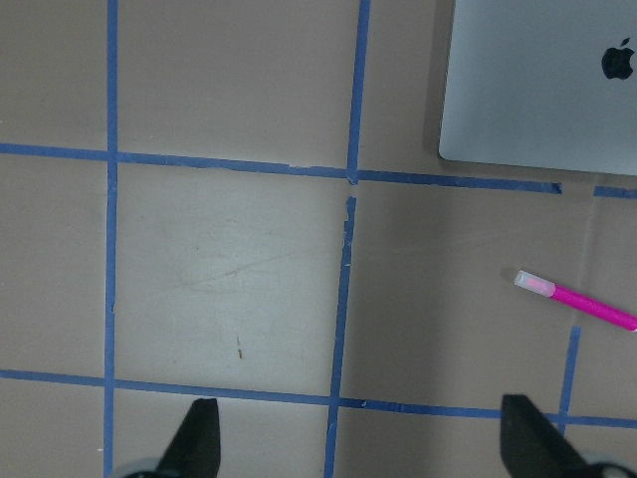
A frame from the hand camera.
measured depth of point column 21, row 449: 49.1 cm
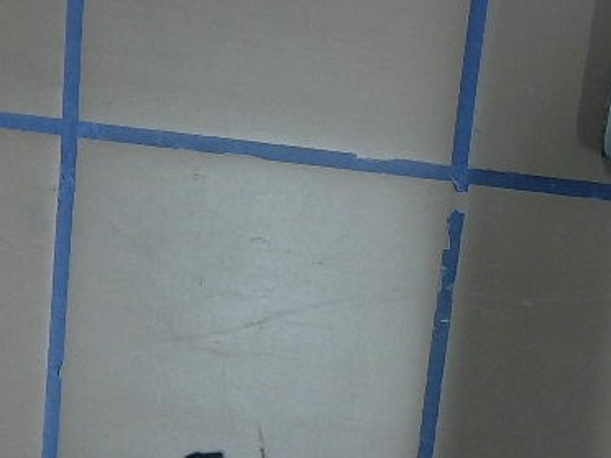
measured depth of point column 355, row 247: 45.7 cm
